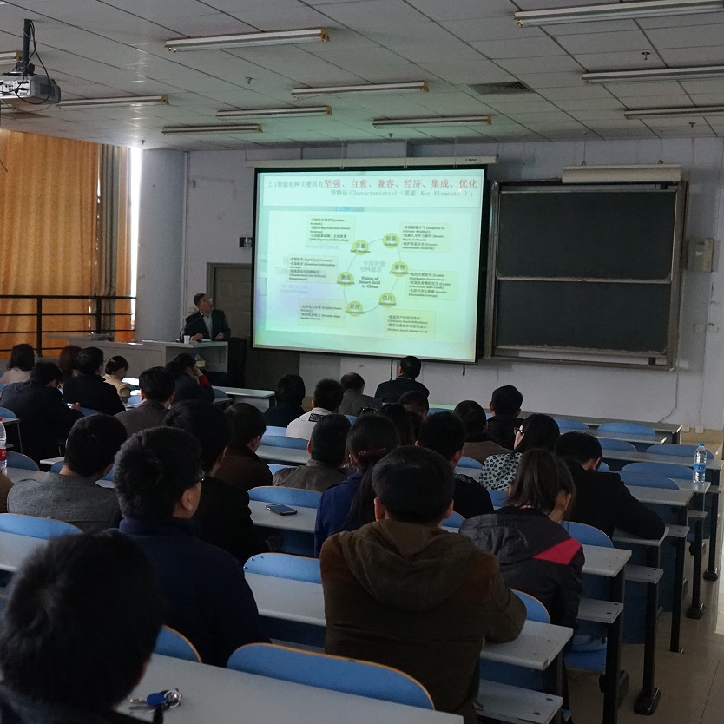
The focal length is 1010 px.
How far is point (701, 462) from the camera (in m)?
5.980
